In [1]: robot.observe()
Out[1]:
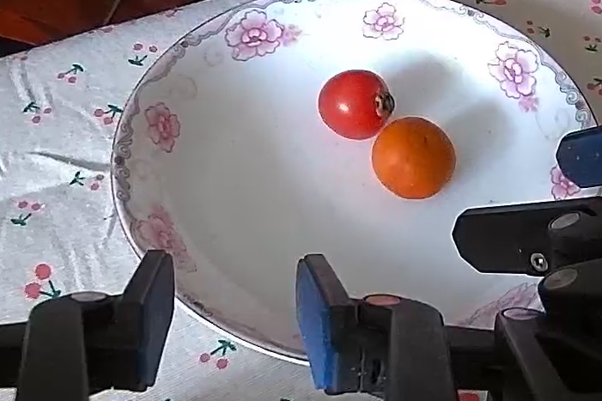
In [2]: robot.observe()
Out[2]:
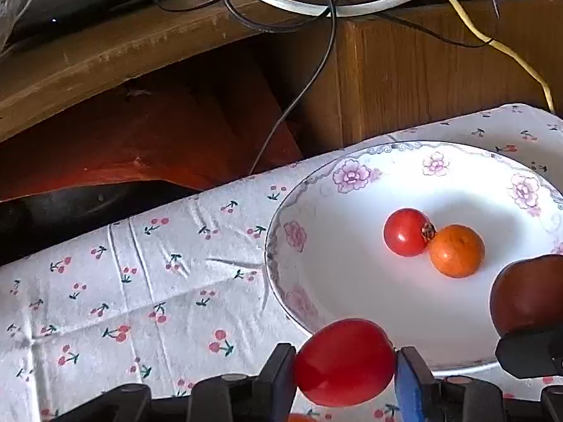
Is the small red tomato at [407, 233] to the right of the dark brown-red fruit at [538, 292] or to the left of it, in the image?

Left.

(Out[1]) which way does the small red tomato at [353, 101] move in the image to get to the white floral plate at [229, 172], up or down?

Down.

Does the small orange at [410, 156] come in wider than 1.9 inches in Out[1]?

No.

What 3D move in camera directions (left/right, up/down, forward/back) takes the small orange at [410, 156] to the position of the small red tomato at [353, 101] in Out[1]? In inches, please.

Left by 0.6 inches, up by 0.8 inches, forward by 1.2 inches.

